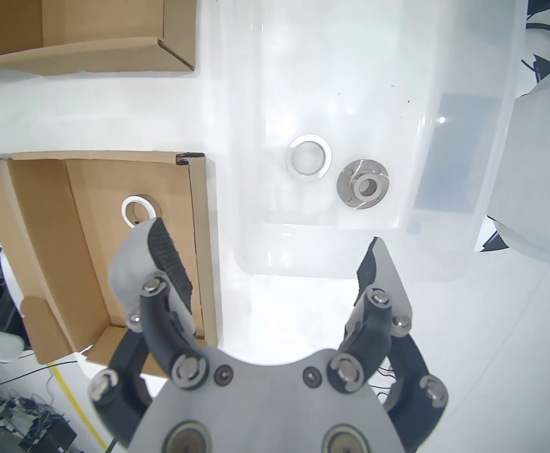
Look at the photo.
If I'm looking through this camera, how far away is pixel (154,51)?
roughly 16.8 cm
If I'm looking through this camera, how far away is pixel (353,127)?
roughly 22.7 cm
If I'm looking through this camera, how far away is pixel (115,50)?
roughly 16.2 cm
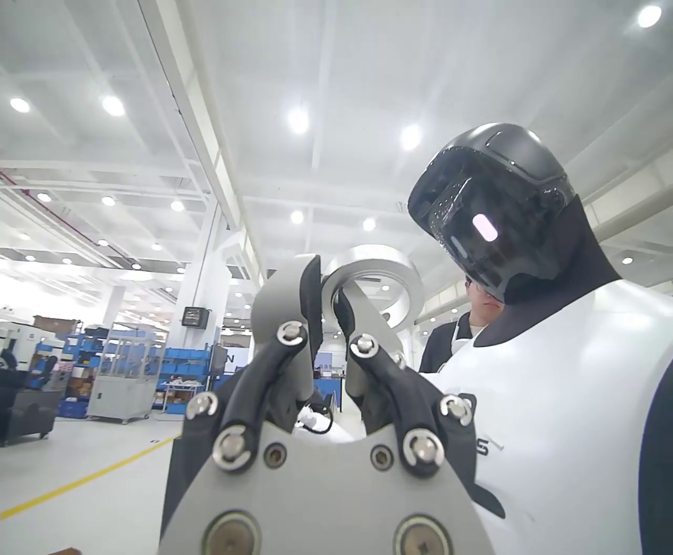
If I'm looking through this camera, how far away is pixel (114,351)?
roughly 525.4 cm
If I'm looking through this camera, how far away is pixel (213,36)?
roughly 312.3 cm
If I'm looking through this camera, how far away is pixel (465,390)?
roughly 25.1 cm
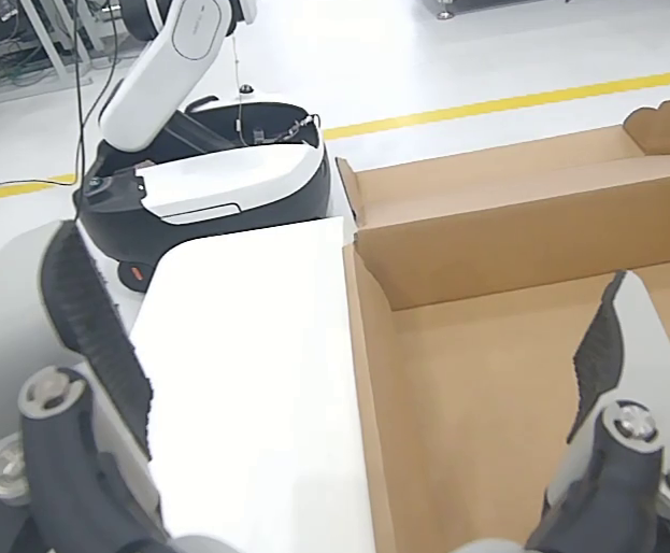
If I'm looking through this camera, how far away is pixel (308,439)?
roughly 32.2 cm
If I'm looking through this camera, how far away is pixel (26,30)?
roughly 351.4 cm
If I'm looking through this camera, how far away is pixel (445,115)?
roughly 202.6 cm
